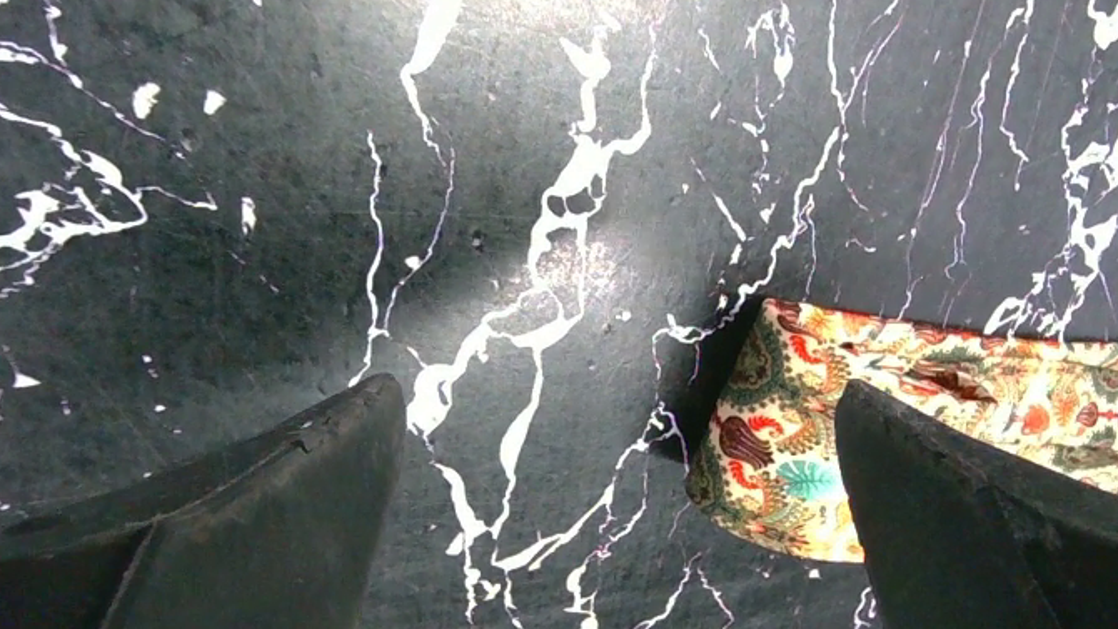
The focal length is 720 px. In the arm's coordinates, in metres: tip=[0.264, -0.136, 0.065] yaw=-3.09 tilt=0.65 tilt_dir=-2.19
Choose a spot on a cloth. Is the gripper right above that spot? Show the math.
Cloth: pixel (1062, 402)
Where the gripper would land: (537, 308)
Gap right in the image: about 0.215 m
Gap up in the image: about -0.071 m
Image right, in the arm's axes = (cos(yaw), sin(yaw)) = (cos(-3.09), sin(-3.09)) = (-0.999, -0.052)
Image up, in the arm's axes = (-sin(yaw), cos(yaw)) = (0.052, -0.999)
Move = gap right * image right + gap up * image up = 0.215 * (-0.999, -0.052) + (-0.071) * (0.052, -0.999) = (-0.218, 0.060) m
New position = tip + move = (0.264, -0.136) + (-0.218, 0.060) = (0.046, -0.076) m
Distance to move = sqrt((-0.218)^2 + 0.060^2) = 0.226 m
Lined up (within 0.02 m)? 0.226 >= 0.02, so no
